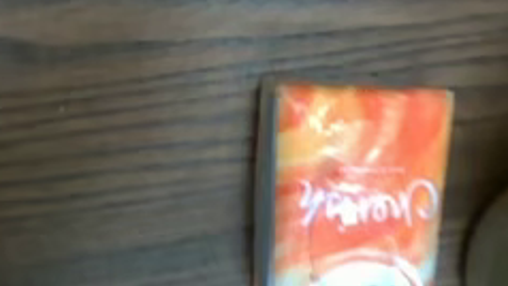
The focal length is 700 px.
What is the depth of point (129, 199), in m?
0.208
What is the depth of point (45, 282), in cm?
20.7
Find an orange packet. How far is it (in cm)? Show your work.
Position in the image: (351, 137)
Endpoints: (258, 209), (439, 218)
Size in pixels = √((439 − 258)² + (218 − 209)²) = 181 px
Actual size ≈ 5.3 cm
Depth = focal length × actual size / size in pixels = 700 × 5.3 / 181 = 20.5 cm
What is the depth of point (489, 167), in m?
0.238
